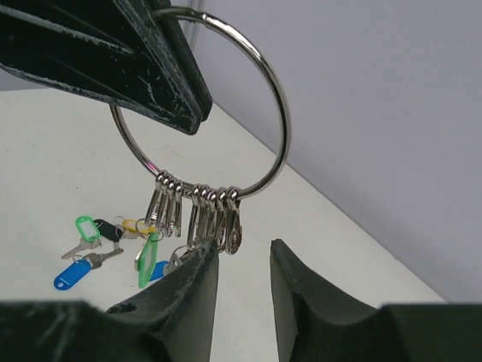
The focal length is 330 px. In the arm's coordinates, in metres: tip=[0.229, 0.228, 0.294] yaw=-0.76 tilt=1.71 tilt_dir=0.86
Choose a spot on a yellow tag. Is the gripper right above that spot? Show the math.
Yellow tag: at (128, 224)
Where the gripper would land: below the picture
Offset right in the picture: about -0.095 m
Offset up in the picture: about 0.249 m
Picture right, in the arm's axes = (cos(yaw), sin(yaw)) = (cos(-0.76), sin(-0.76)) = (0.725, -0.689)
Picture up, in the arm's axes = (-sin(yaw), cos(yaw)) = (0.689, 0.725)
Move = offset right * picture right + offset up * picture up = -0.095 * (0.725, -0.689) + 0.249 * (0.689, 0.725) = (0.103, 0.246) m
Goal = tip + move = (0.229, 0.228) + (0.103, 0.246) = (0.332, 0.474) m
Length of the move = sqrt(0.103^2 + 0.246^2) = 0.267 m
Lined up (within 0.02 m)? 0.267 >= 0.02, so no
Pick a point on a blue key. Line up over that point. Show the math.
Blue key: at (80, 268)
Where the gripper would land: below the picture
Offset right in the picture: about -0.130 m
Offset up in the picture: about 0.158 m
Picture right, in the arm's axes = (cos(yaw), sin(yaw)) = (cos(-0.76), sin(-0.76)) = (0.725, -0.689)
Picture up, in the arm's axes = (-sin(yaw), cos(yaw)) = (0.689, 0.725)
Move = offset right * picture right + offset up * picture up = -0.130 * (0.725, -0.689) + 0.158 * (0.689, 0.725) = (0.015, 0.204) m
Goal = tip + move = (0.229, 0.228) + (0.015, 0.204) = (0.244, 0.432) m
Length of the move = sqrt(0.015^2 + 0.204^2) = 0.205 m
Lined up to begin with (within 0.02 m)? 0.205 >= 0.02, so no
